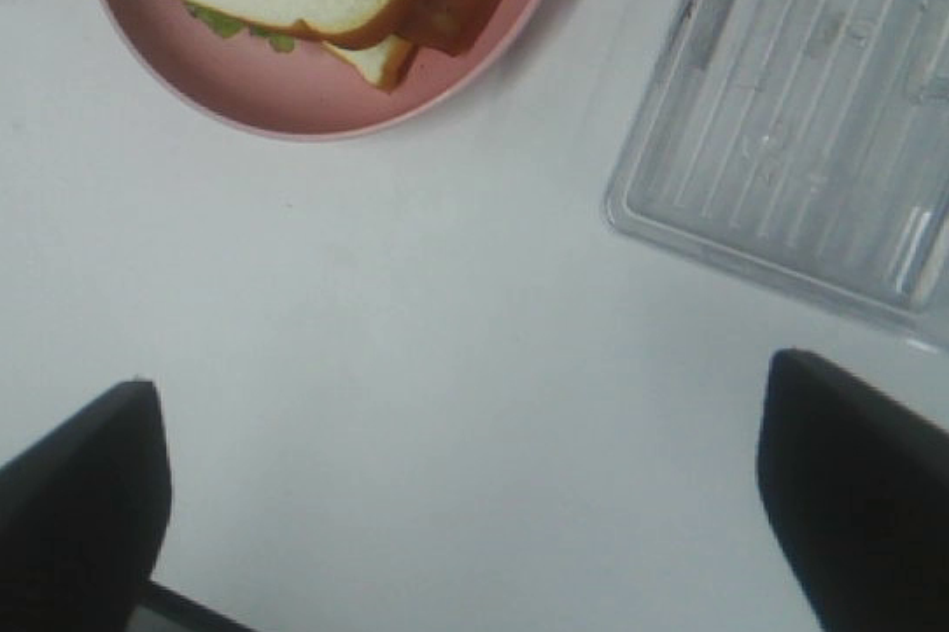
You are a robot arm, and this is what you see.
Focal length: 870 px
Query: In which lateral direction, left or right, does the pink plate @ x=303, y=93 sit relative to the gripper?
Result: left
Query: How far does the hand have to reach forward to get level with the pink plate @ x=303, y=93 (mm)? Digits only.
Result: 257
